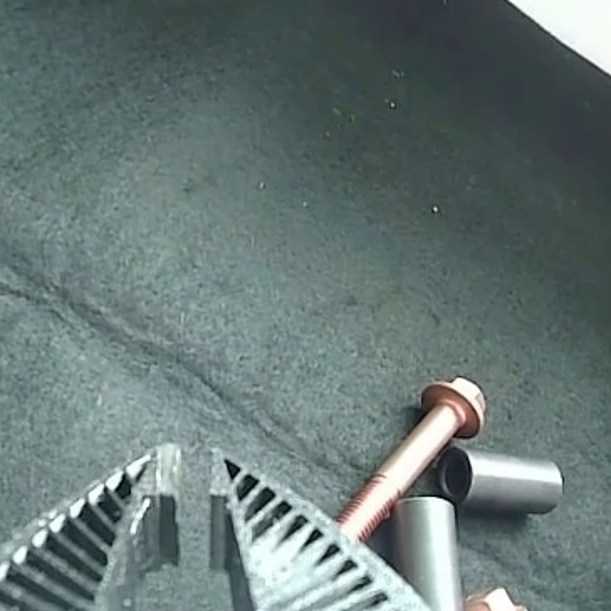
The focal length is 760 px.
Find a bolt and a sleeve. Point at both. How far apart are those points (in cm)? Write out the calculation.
Bolt: at (410, 459), depth ~ 20.5 cm
Sleeve: at (506, 480), depth ~ 20.8 cm
Difference in the image plane ~ 2.7 cm
Depth difference = 20.8 - 20.5 = 0.3 cm
Straight-line distance = sqrt(difference in the image plane**2 + depth difference**2) = sqrt(2.7**2 + 0.3**2) = 2.7 cm
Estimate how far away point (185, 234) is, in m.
0.221
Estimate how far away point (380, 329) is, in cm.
23.4
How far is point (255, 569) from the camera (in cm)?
10.0
